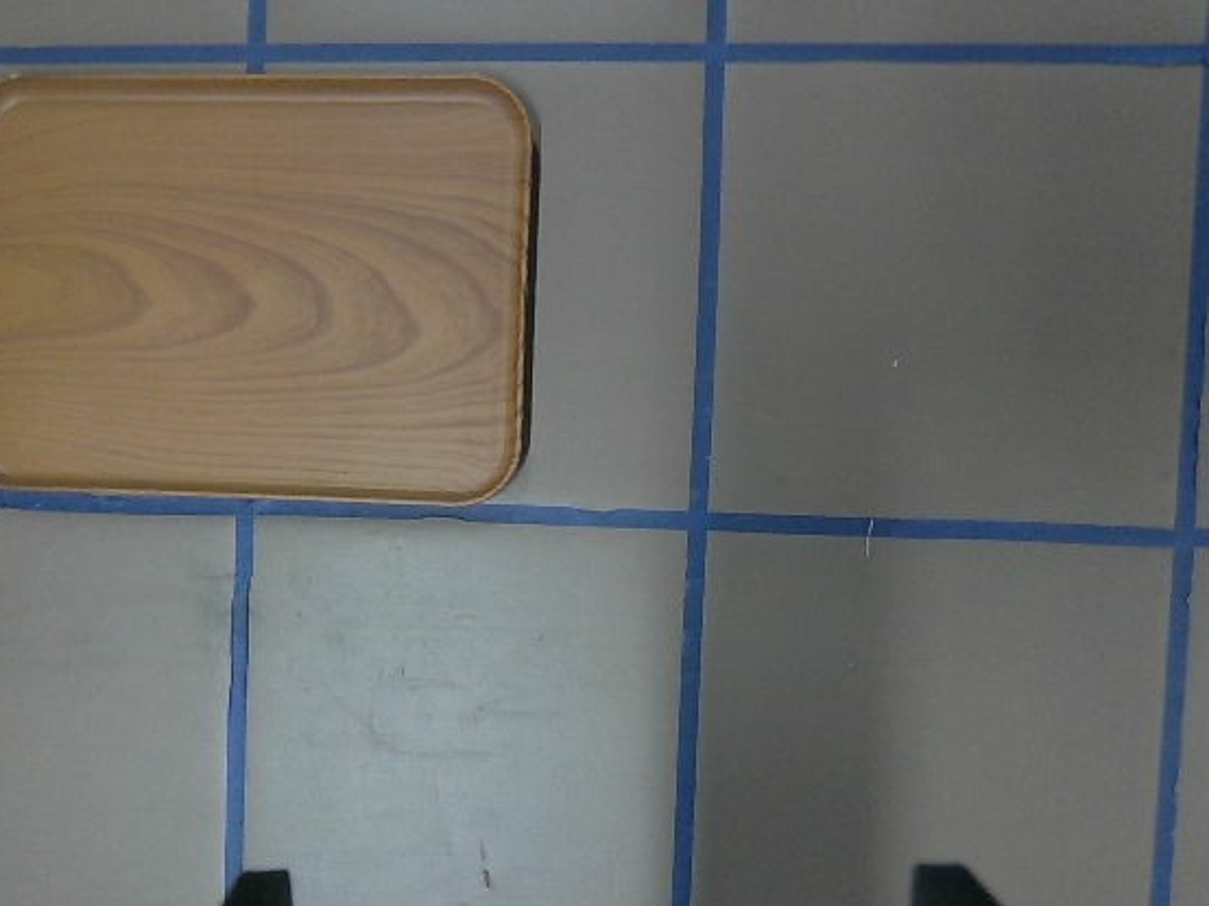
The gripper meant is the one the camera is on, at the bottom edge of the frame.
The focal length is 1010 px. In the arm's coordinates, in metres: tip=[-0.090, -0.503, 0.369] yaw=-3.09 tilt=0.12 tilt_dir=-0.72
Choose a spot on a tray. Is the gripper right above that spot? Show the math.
Tray: at (245, 284)
Where the gripper would land: (604, 623)
Offset right in the image: about -0.189 m
Offset up in the image: about 0.181 m
Image right, in the arm's axes = (cos(yaw), sin(yaw)) = (cos(-3.09), sin(-3.09)) = (-0.999, -0.052)
Image up, in the arm's axes = (-sin(yaw), cos(yaw)) = (0.052, -0.999)
Move = offset right * image right + offset up * image up = -0.189 * (-0.999, -0.052) + 0.181 * (0.052, -0.999) = (0.198, -0.171) m
New position = tip + move = (-0.090, -0.503) + (0.198, -0.171) = (0.108, -0.674) m
Distance to move = sqrt(0.198^2 + (-0.171)^2) = 0.262 m
Lined up (within 0.02 m)? 0.262 >= 0.02, so no
